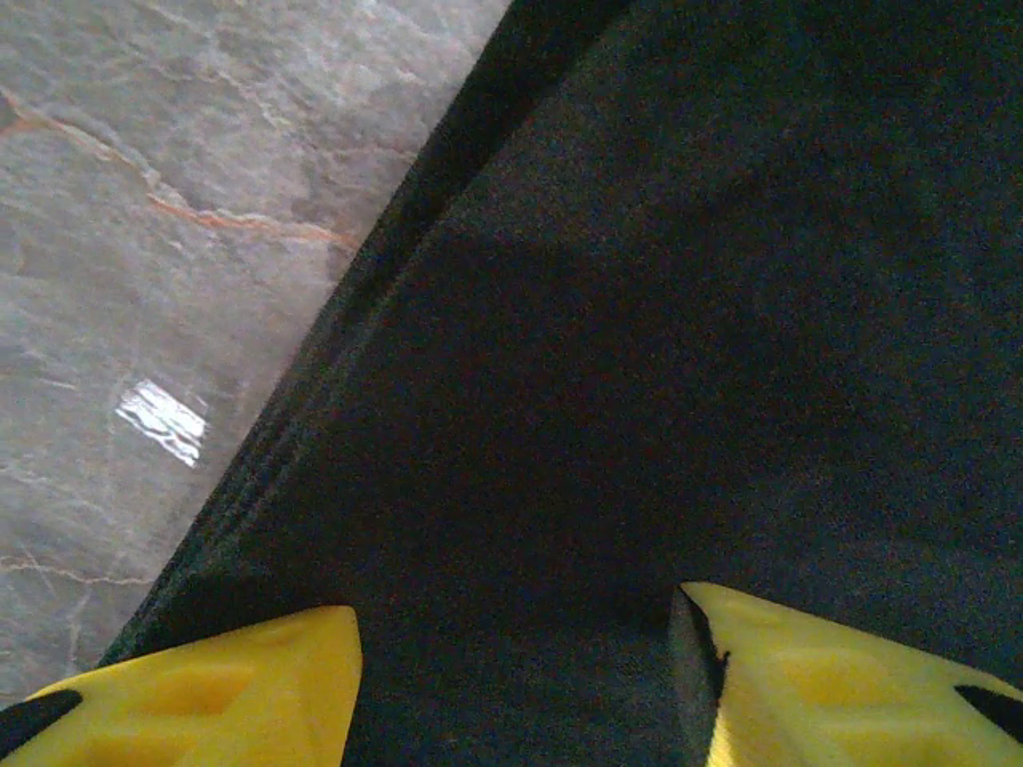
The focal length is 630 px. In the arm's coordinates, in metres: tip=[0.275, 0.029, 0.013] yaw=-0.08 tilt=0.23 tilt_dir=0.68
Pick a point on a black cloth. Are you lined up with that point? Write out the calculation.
Black cloth: at (673, 320)
Spot straight below the gripper: (507, 603)
Error right in the image ≈ 0.024 m
Error up in the image ≈ 0.042 m
Image right, in the arm's axes = (cos(yaw), sin(yaw)) = (cos(-0.08), sin(-0.08)) = (0.997, -0.080)
Image up, in the arm's axes = (-sin(yaw), cos(yaw)) = (0.080, 0.997)
Move = error right × image right + error up × image up = 0.024 × (0.997, -0.080) + 0.042 × (0.080, 0.997) = (0.027, 0.040) m
New position = tip + move = (0.275, 0.029) + (0.027, 0.040) = (0.302, 0.069) m
Length of the move = √(0.027² + 0.040²) = 0.048 m
Lined up (within 0.02 m)? 0.048 ≥ 0.02, so no
